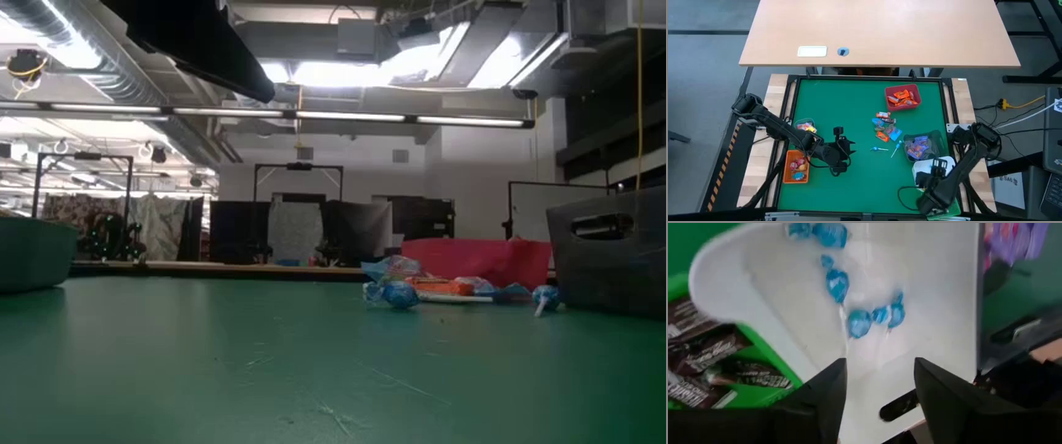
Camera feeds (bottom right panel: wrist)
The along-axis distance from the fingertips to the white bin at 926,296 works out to 108 mm.
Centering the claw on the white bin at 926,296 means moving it 53 mm right and 20 mm up.
